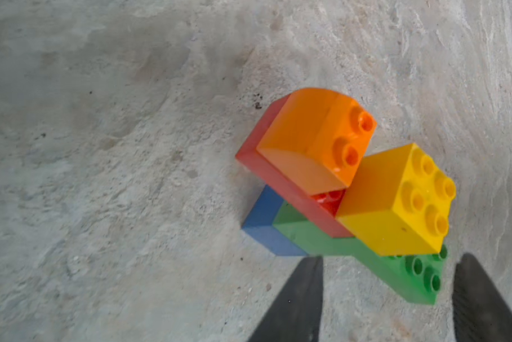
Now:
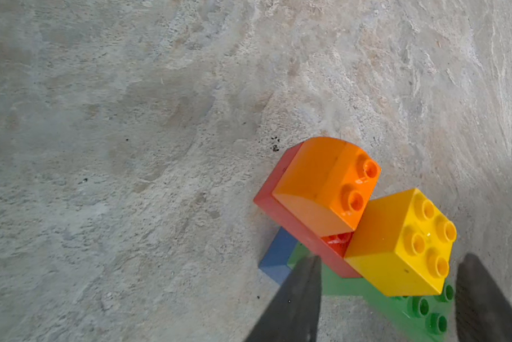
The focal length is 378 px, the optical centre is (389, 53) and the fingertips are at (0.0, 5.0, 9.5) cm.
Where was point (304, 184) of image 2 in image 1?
[292, 137]
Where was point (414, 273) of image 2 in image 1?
[412, 231]
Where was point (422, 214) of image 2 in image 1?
[421, 169]
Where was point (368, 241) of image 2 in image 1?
[362, 198]
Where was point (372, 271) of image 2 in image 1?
[365, 230]
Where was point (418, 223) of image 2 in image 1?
[417, 179]
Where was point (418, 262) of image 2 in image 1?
[416, 220]
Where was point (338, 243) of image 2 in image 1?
[329, 201]
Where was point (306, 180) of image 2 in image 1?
[295, 133]
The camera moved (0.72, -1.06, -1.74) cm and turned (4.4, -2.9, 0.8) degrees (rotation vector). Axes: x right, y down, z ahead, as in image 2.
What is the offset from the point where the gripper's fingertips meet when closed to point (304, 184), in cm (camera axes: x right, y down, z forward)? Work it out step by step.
Match in image 1: (292, 137)
Lens distortion: small, but non-square pixels can throw off triangulation
Depth by eye ≈ 16.6 cm
Right of the camera ≈ -3.7 cm
Down from the camera ≈ 5.3 cm
Offset = (right, down, depth) − fingertips = (-3.7, 5.3, 16.6) − (0.0, 5.0, 9.5) = (-3.7, 0.3, 7.1) cm
Between the fingers? no
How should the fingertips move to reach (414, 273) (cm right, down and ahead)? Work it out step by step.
Match in image 1: (412, 231)
Lens distortion: small
Without the rotation = (412, 231) rotated by (-4.4, 2.9, -0.8) degrees = (435, 268)
Disparity in x = 435 − 414 = 21 px
Pixels from centre = 435 − 389 = 46 px
Depth = (focal length × move right − pixels from centre × move ahead) ÷ disparity = (378 × 0.72 − 46 × (-1.74)) ÷ 21 = (272.16 − (-80.04)) ÷ 21 = 352.2 ÷ 21 = 16.8 cm
Right of the camera ≈ 1.2 cm
Down from the camera ≈ 9.1 cm
Offset = (right, down, depth) − fingertips = (1.2, 9.1, 16.8) − (0.0, 5.0, 9.5) = (1.2, 4.1, 7.3) cm
Between the fingers? no
